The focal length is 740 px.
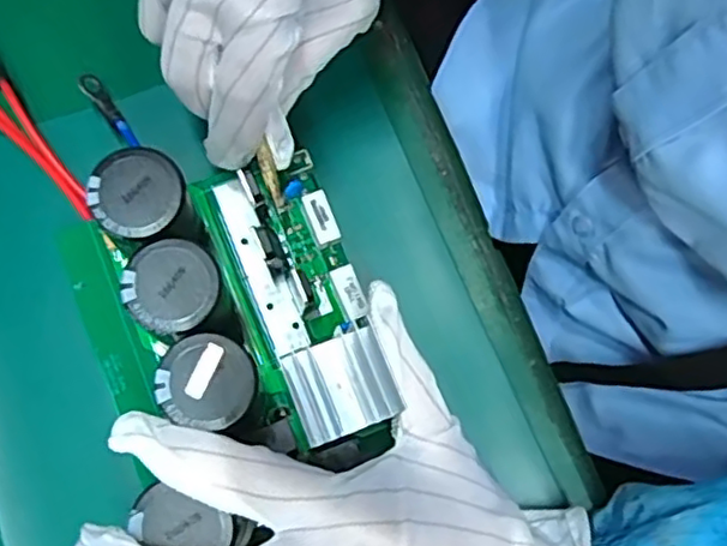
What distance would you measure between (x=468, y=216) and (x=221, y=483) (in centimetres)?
17.3

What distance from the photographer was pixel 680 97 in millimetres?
266

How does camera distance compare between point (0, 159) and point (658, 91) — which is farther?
point (0, 159)

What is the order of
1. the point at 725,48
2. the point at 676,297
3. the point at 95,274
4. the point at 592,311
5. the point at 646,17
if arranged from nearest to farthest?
the point at 725,48 < the point at 646,17 < the point at 95,274 < the point at 676,297 < the point at 592,311

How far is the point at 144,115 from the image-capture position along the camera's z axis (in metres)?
0.341

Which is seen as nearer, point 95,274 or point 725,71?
point 725,71

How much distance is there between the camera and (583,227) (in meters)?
0.393

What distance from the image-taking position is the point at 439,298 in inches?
12.88

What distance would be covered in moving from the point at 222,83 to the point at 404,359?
0.380ft

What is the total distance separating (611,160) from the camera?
0.383m

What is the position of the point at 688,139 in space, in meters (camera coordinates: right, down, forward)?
(0.113, -0.046, 0.270)

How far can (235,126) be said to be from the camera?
0.897 ft

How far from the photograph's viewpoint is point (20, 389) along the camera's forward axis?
11.96 inches

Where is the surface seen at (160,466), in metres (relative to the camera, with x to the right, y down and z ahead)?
(-0.065, 0.062, 0.230)

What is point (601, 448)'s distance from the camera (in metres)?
0.436

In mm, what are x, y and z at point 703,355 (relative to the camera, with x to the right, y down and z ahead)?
(174, 43, 389)

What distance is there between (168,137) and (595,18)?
0.244m

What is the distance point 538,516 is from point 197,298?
0.505ft

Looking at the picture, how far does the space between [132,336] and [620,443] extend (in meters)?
0.285

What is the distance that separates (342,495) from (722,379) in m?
0.243

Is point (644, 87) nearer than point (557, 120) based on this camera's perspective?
Yes

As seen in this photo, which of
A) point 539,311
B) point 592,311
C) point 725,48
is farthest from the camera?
point 539,311

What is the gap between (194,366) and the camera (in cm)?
24.3
